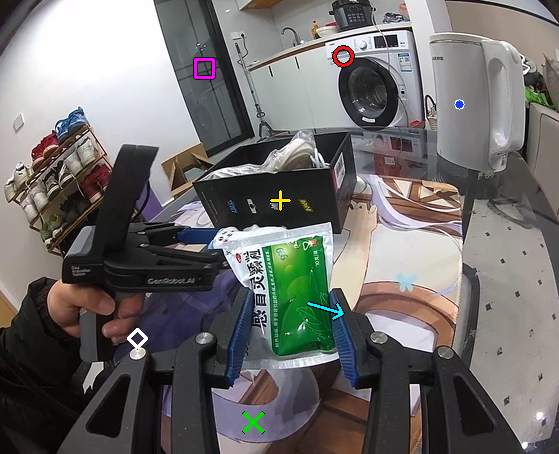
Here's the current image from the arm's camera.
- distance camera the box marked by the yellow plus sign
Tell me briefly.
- Looks like 9.3 in.
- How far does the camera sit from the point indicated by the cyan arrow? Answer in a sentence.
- Its depth is about 3.6 in.
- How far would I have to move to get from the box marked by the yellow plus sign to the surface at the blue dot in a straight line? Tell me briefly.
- Around 12.5 in.
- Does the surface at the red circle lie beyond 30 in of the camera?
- Yes
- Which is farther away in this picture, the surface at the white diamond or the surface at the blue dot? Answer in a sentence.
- The surface at the blue dot is deeper.
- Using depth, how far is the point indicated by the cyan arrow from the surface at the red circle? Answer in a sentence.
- The distance is about 61.9 in.
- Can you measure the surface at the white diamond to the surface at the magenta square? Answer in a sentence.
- I get 99.5 in.
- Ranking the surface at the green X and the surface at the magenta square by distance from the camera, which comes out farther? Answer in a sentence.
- That would be the surface at the magenta square.
